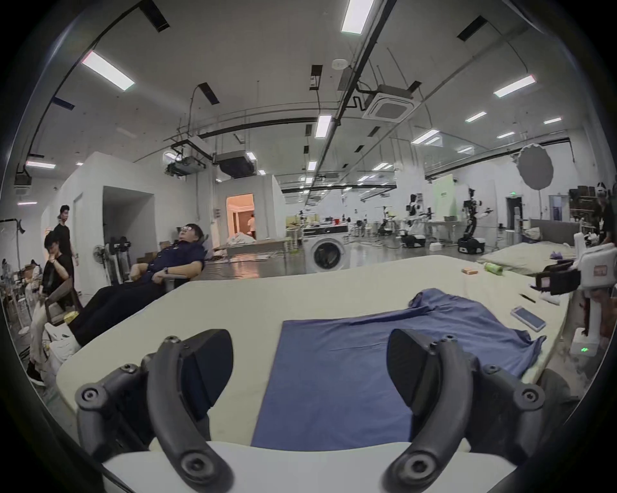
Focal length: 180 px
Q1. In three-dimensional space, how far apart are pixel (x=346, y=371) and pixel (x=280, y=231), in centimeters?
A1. 740.4

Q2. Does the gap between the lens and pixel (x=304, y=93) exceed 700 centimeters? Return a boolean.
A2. False

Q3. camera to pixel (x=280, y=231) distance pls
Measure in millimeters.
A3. 7572

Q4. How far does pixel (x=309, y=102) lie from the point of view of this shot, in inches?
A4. 200.5

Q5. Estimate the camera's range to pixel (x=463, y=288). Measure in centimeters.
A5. 61.1

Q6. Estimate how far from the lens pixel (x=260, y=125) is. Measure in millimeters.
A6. 4149

